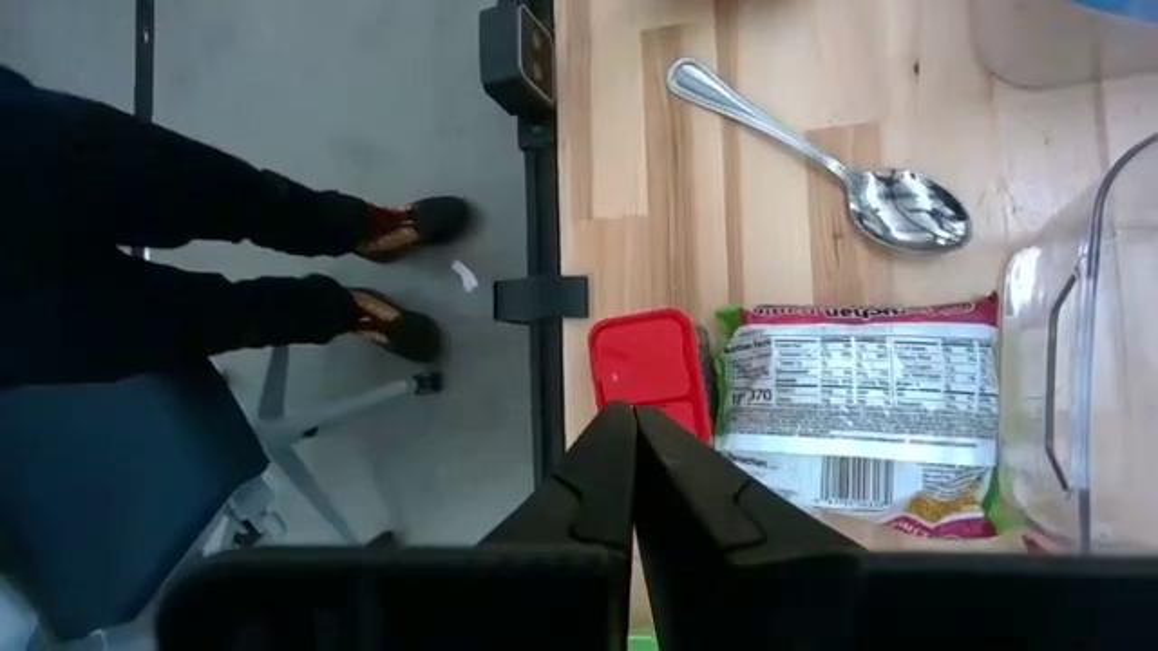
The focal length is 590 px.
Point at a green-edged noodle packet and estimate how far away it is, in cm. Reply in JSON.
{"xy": [853, 416], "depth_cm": 26.4}
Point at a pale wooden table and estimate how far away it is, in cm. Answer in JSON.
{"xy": [623, 181], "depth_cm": 34.6}
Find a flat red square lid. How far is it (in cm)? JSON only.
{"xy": [646, 369], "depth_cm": 25.3}
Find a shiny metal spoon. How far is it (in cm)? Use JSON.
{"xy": [824, 154], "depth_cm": 30.7}
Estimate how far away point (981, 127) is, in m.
0.292
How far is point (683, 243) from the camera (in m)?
0.333
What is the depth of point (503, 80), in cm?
31.5
